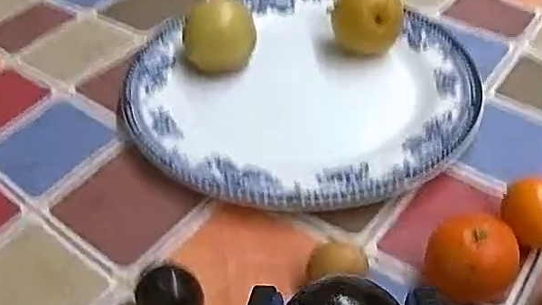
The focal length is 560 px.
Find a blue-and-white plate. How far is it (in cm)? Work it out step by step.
Position in the image: (316, 125)
Opposite edges: (122, 97), (482, 97)
Span in the image = 482 - 122 = 360 px
Physical span ≈ 21.5 cm
Depth = focal length * physical span / span in the image = 560 * 21.5 / 360 = 33.4 cm
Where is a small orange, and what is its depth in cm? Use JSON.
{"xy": [532, 206], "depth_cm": 25.1}
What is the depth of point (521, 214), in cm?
25.2
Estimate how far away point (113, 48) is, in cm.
37.3
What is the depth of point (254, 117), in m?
0.319
